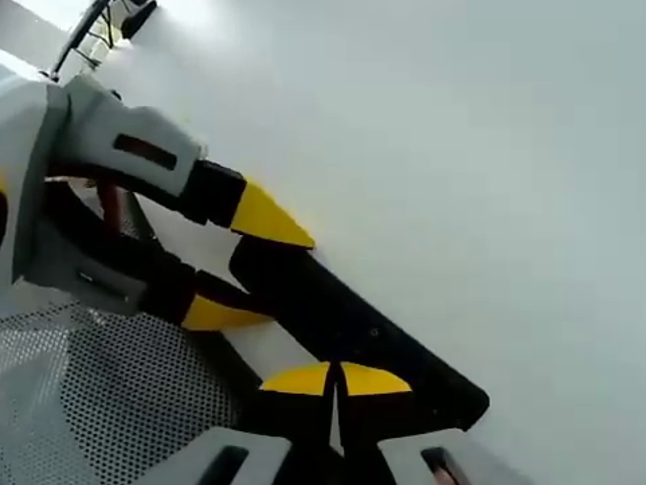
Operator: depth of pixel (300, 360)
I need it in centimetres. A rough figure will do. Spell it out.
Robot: Fifteen centimetres.
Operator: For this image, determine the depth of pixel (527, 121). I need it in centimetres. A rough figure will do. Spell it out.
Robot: Twelve centimetres.
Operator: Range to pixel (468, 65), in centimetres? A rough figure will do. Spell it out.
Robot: Thirteen centimetres.
